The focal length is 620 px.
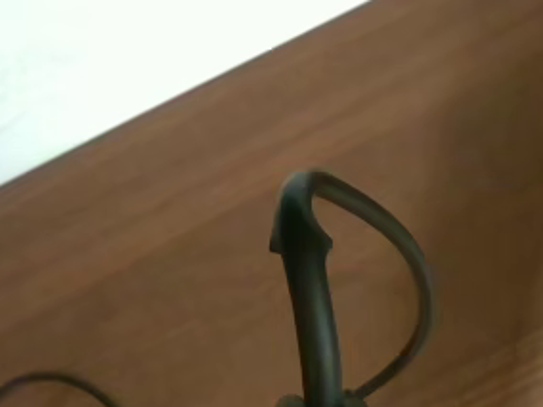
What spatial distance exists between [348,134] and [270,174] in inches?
3.44

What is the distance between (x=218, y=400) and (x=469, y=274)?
0.245 m

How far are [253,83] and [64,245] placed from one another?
0.826 ft

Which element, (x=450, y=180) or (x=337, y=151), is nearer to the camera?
(x=450, y=180)

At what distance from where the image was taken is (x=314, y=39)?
67.0 cm

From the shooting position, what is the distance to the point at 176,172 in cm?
63.9

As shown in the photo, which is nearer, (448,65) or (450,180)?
(450,180)

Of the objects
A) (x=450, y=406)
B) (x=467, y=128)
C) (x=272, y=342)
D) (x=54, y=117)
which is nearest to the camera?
(x=450, y=406)

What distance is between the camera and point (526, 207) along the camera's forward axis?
0.547 metres

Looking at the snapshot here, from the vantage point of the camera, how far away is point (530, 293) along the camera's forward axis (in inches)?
20.34

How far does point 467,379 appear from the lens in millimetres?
501

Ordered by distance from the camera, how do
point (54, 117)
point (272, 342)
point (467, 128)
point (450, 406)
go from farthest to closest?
point (54, 117)
point (467, 128)
point (272, 342)
point (450, 406)

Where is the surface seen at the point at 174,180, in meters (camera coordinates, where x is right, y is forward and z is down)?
(-0.095, 0.637, -0.023)

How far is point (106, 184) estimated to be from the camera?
0.651 m

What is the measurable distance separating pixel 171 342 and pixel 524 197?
1.144ft

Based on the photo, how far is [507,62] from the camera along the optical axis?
0.610 metres

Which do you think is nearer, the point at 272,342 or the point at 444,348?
the point at 444,348

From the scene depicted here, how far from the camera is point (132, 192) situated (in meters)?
0.642

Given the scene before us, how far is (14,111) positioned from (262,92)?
237 millimetres

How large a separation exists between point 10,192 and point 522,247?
20.24 inches

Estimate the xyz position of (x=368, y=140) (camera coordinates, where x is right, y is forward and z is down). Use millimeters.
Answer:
(96, 609, -62)

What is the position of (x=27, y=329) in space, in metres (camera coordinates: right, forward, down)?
(-0.227, 0.606, 0.119)

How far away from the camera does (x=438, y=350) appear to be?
1.691 ft
